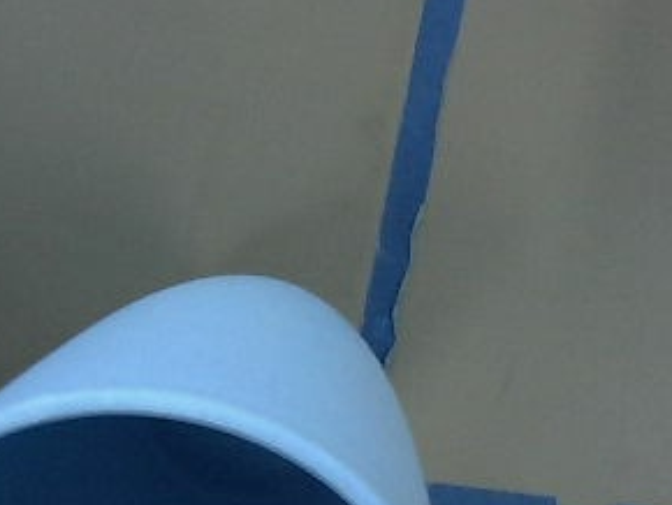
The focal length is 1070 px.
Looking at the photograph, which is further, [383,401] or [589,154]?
[589,154]

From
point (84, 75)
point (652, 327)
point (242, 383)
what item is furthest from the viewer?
point (652, 327)

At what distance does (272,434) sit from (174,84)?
0.14m

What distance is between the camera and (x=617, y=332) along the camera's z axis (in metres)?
0.28

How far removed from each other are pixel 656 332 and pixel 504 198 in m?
0.05

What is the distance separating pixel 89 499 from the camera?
19.1 centimetres

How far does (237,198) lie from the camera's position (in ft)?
0.84

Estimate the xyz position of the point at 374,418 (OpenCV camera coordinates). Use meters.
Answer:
(0.006, 0.027, 0.174)

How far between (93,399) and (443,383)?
0.514ft

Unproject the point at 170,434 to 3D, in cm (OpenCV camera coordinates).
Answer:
(-3.5, 3.8, 22.6)

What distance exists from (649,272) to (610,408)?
3.7 cm

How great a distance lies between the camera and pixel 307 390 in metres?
0.15

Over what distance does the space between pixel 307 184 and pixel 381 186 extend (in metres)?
0.02

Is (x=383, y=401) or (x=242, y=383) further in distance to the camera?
(x=383, y=401)

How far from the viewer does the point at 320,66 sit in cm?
25.6

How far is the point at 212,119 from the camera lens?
0.25 metres

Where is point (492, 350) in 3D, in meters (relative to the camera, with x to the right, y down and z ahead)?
(0.039, 0.025, 0.272)

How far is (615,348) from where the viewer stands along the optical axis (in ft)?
0.91

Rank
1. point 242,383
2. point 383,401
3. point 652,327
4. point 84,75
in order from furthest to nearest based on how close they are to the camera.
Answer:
point 652,327 > point 84,75 > point 383,401 > point 242,383

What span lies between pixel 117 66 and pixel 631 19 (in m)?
0.13

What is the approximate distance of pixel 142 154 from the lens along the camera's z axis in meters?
0.25

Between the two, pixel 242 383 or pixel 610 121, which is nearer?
pixel 242 383

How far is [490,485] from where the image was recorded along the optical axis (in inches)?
10.86
